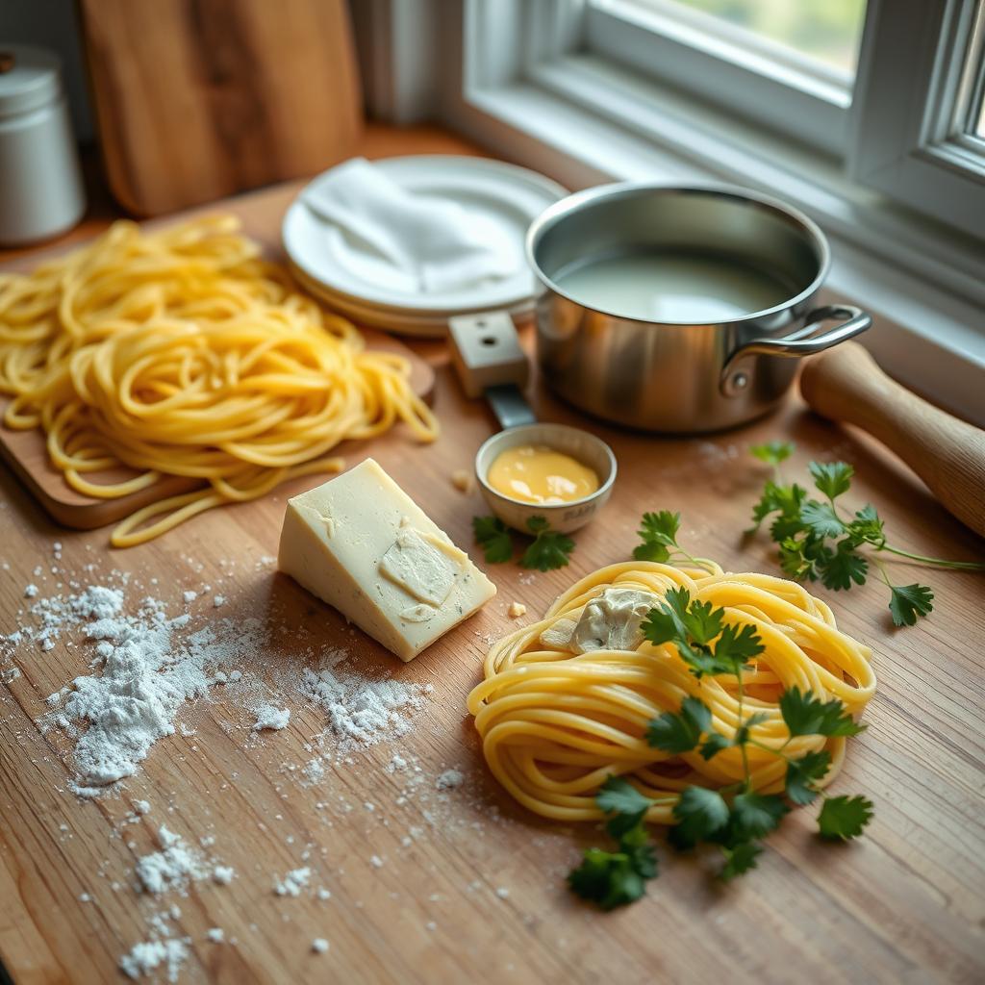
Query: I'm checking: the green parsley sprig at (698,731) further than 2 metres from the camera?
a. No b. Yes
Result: a. No
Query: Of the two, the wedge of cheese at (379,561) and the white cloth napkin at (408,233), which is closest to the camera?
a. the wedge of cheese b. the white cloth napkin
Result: a. the wedge of cheese
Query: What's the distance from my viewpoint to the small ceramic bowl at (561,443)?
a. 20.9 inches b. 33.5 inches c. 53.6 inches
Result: b. 33.5 inches
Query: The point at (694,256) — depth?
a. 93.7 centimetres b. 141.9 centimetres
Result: a. 93.7 centimetres
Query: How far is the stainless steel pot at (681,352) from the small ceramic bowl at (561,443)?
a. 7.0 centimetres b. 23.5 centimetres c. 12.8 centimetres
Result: a. 7.0 centimetres
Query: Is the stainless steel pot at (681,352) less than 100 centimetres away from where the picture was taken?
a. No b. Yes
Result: b. Yes
